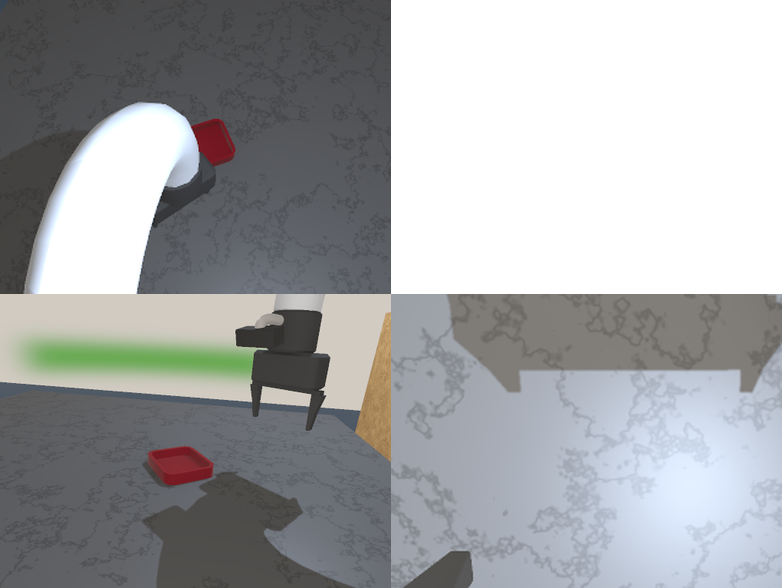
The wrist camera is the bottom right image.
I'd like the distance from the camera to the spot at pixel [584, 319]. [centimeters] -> 21.4 centimeters
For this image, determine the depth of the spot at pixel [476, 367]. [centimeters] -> 22.9 centimeters
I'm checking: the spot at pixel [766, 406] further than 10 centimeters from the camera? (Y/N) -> Y
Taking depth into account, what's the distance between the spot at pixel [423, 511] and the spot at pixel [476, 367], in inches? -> 3.3 inches
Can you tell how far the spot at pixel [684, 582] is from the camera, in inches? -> 9.4 inches
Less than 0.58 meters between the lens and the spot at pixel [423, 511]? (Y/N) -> Y
